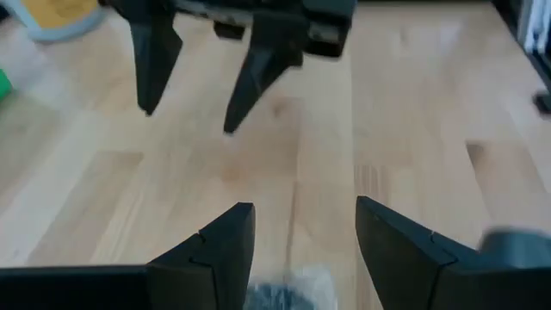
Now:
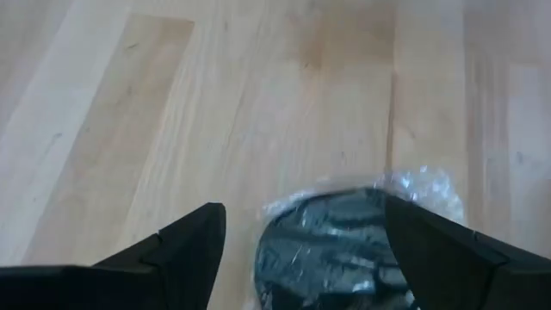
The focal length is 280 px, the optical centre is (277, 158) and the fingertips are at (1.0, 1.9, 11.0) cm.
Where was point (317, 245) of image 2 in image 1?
out of view
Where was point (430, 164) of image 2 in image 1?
[322, 260]
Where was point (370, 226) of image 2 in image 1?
out of view
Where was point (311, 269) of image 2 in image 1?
out of view
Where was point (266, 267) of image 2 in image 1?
out of view
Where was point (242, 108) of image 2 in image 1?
[170, 220]
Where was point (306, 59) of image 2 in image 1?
[226, 176]
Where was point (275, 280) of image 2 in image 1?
out of view
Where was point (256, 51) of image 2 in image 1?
[187, 173]
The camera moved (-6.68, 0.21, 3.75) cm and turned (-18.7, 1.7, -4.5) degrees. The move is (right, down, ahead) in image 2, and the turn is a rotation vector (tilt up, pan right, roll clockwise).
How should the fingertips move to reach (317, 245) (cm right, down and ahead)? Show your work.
In image 1: out of view, so can't triangulate
Estimated depth: about 14.0 cm
Right of the camera = (x - centre x) * depth / focal length = (317 - 277) * 14.0 / 280 = 2.0 cm
Down from the camera = (y - centre y) * depth / focal length = (245 - 158) * 14.0 / 280 = 4.3 cm
From the fingertips = (right, down, depth) - fingertips = (2.0, 4.3, 14.0) - (1.0, 1.9, 11.0) = (1.0, 2.4, 3.0) cm
Would closing now pinch that exact spot? no
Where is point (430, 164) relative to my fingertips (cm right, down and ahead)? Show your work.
In image 1: (322, 260)
Lens distortion: small
Corrected for the turn = (322, 260) rotated by (18.7, -1.7, 4.5) degrees = (307, 167)
Parallax in x = 307 - 430 = -123 px
Pixels from centre = 307 - 277 = 30 px
Depth = (focal length * move right - pixels from centre * move ahead) / parallax = (280 * (-6.68) - 30 * 3.75) / (-123) = (-1870.4 - 112.5) / (-123) = -1982.9 / (-123) = 16.1 cm
Right of the camera = (x - centre x) * depth / focal length = (430 - 277) * 16.1 / 280 = 8.8 cm
Down from the camera = (y - centre y) * depth / focal length = (164 - 158) * 16.1 / 280 = 0.3 cm
From the fingertips = (right, down, depth) - fingertips = (8.8, 0.3, 16.1) - (1.0, 1.9, 11.0) = (7.8, -1.6, 5.1) cm
Would closing now pinch that exact spot? no
